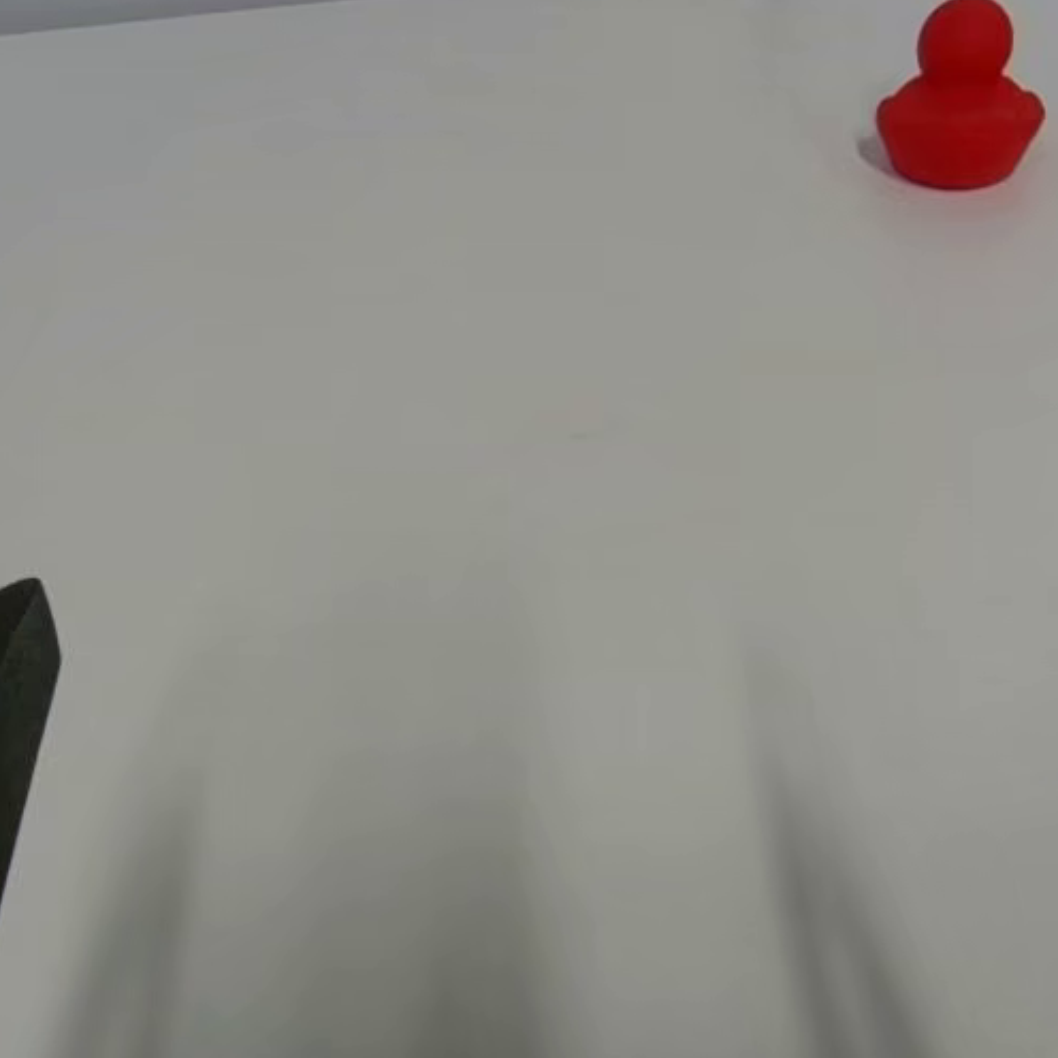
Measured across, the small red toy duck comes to 35 mm.
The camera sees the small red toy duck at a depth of 378 mm.
